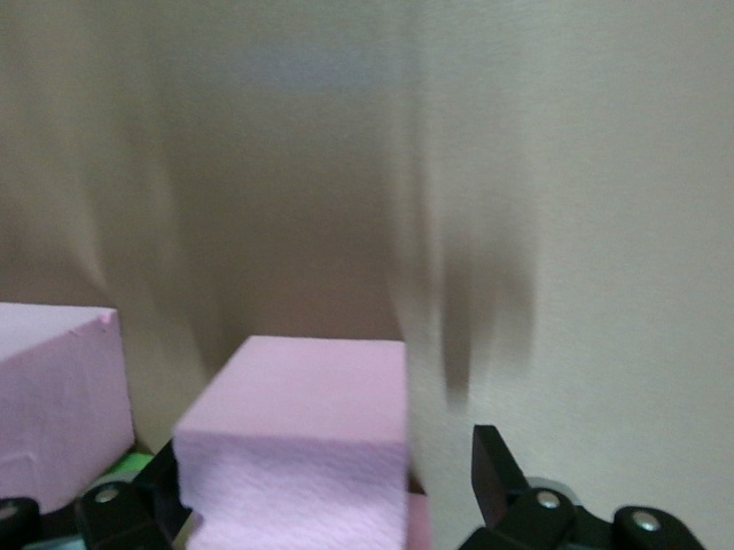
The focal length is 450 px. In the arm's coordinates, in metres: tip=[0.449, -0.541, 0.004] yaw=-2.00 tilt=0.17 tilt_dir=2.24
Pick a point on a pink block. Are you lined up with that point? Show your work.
Pink block: pixel (64, 403)
Where the gripper would land: (346, 429)
Error right in the picture ≈ -0.092 m
Error up in the picture ≈ 0.025 m
Picture right, in the arm's axes = (cos(yaw), sin(yaw)) = (cos(-2.00), sin(-2.00)) = (-0.416, -0.909)
Picture up, in the arm's axes = (-sin(yaw), cos(yaw)) = (0.909, -0.416)
Move = error right · picture right + error up · picture up = -0.092 · (-0.416, -0.909) + 0.025 · (0.909, -0.416) = (0.061, 0.073) m
Target = tip + move = (0.449, -0.541) + (0.061, 0.073) = (0.510, -0.468) m
Distance to move = √(0.061² + 0.073²) = 0.095 m
Lined up (within 0.02 m)? 0.095 ≥ 0.02, so no
